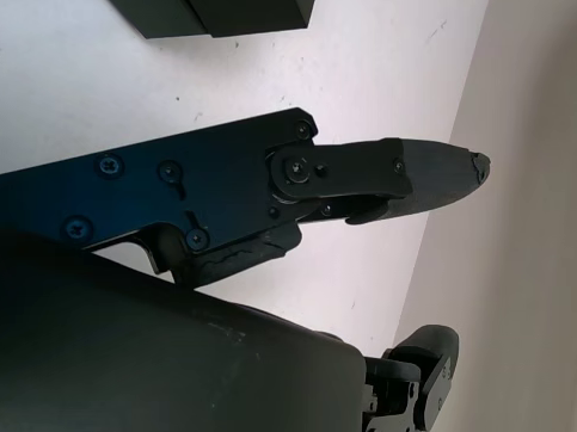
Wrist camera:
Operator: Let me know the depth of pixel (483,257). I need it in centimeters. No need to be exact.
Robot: About 73 cm.
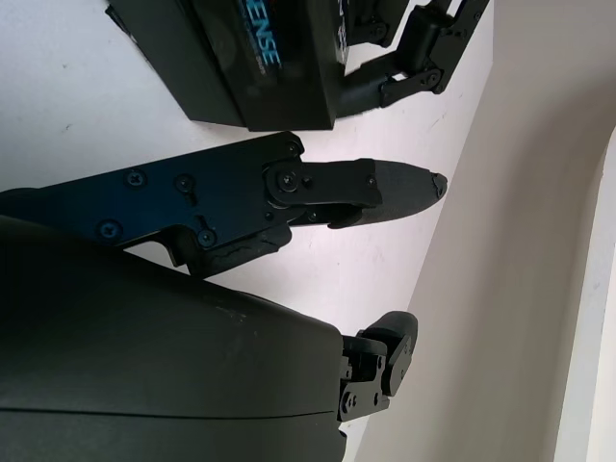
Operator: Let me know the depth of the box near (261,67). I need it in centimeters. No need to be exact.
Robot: About 14 cm.
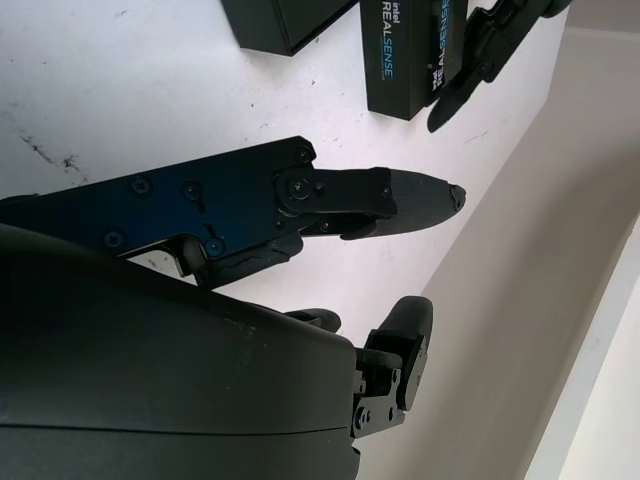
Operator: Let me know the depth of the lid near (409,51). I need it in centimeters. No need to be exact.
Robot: About 27 cm.
